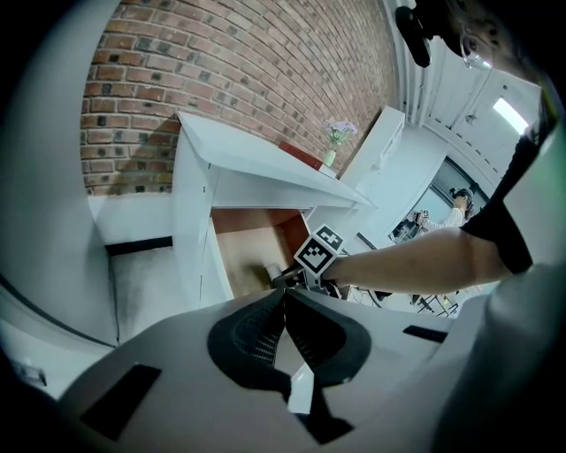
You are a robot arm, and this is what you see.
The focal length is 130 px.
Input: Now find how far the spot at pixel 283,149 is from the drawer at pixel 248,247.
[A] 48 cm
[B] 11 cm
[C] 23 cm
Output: A
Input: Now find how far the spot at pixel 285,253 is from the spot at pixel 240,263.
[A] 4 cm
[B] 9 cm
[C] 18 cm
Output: C
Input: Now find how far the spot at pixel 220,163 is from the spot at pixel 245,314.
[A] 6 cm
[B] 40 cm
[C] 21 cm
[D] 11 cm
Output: D
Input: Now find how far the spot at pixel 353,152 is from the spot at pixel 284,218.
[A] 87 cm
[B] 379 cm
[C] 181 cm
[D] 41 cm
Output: C
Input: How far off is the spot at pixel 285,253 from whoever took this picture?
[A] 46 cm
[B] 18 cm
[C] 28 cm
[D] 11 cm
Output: A
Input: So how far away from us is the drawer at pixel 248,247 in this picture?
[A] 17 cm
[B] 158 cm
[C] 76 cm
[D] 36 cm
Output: D
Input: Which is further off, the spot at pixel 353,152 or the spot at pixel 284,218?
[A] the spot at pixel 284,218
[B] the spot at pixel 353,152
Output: B
